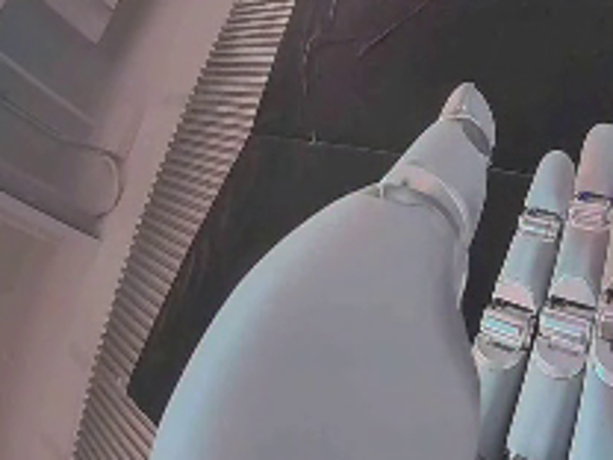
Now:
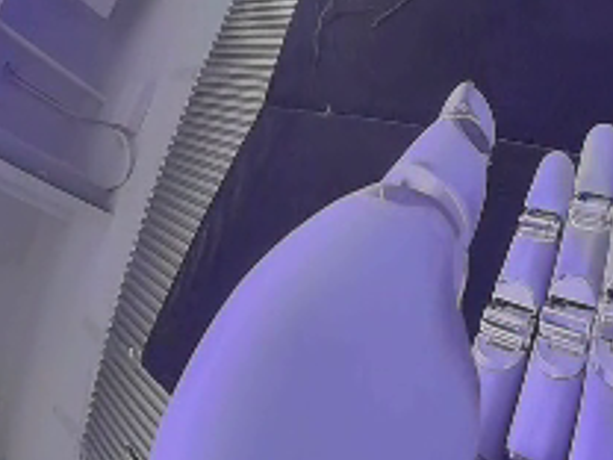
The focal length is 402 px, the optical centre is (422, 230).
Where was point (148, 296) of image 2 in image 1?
[136, 324]
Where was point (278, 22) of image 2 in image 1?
[266, 49]
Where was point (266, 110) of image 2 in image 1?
[253, 138]
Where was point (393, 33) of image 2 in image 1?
[379, 62]
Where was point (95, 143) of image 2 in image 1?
[84, 168]
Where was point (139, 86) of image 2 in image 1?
[129, 112]
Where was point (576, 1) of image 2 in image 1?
[560, 27]
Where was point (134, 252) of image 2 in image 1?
[122, 279]
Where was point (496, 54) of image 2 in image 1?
[481, 81]
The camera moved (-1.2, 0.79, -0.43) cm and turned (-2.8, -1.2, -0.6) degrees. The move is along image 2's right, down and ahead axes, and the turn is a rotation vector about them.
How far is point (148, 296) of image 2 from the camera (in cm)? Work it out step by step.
Same point in image 1: (136, 324)
Lens distortion: too large to triangulate
Depth by eye: about 126.2 cm
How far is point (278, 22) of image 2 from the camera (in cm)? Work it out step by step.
Same point in image 1: (266, 49)
Lens distortion: too large to triangulate
Depth by eye: about 137.5 cm
